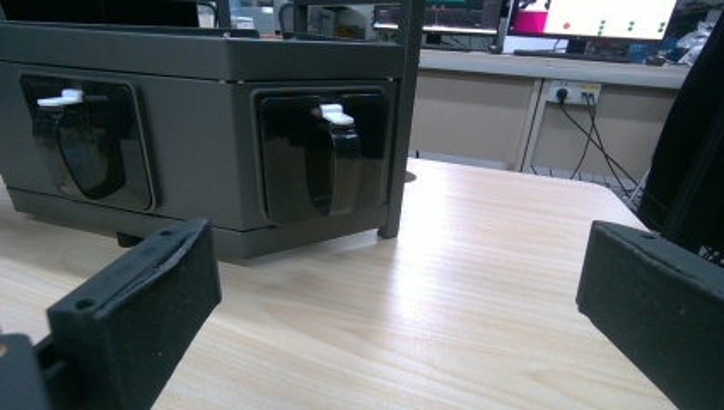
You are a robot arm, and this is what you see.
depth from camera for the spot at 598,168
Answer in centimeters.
Approx. 172.5cm
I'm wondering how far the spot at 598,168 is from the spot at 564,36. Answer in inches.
Approx. 29.0in
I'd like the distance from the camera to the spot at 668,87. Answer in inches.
Approx. 59.6in
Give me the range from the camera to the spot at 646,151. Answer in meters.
Approx. 1.637m
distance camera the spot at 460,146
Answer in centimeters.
Approx. 187.2cm
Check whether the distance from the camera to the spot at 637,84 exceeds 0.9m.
Yes
